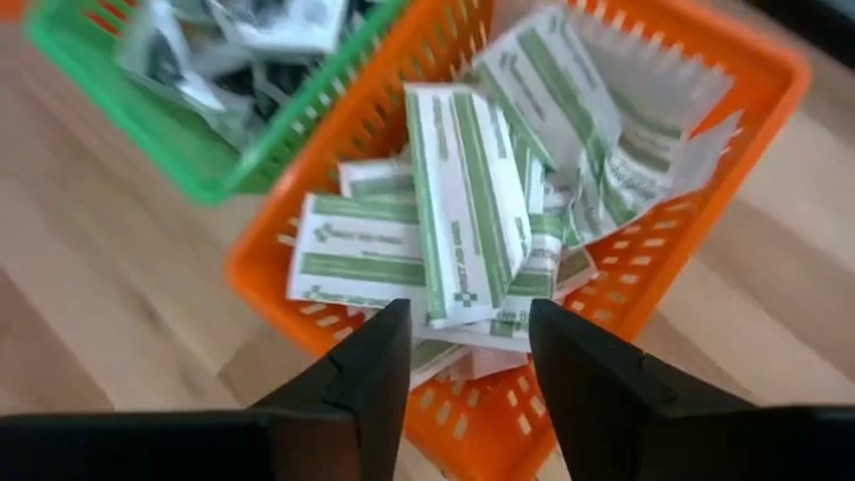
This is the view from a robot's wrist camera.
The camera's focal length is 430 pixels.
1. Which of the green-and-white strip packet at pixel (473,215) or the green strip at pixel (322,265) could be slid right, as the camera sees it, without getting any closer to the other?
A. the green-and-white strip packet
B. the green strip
A
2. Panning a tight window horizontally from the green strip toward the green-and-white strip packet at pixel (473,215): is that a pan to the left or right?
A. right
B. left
A
